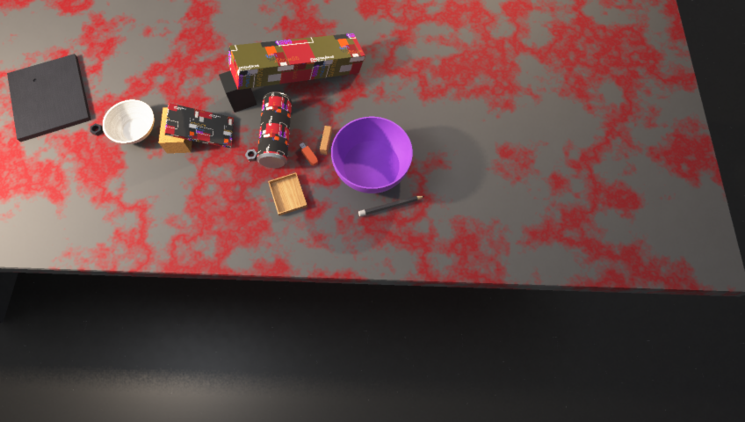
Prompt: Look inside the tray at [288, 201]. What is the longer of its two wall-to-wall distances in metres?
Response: 0.064 m

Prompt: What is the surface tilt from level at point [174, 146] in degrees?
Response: 88 deg

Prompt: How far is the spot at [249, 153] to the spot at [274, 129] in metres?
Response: 0.074 m

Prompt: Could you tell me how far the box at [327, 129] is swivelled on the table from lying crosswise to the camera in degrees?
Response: 81 deg

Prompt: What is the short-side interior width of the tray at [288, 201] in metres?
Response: 0.049 m

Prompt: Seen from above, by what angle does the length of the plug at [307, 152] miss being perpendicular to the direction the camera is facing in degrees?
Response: 55 deg

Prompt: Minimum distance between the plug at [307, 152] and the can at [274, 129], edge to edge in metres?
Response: 0.021 m

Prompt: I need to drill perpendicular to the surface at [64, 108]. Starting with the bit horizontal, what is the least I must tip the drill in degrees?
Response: 90 deg

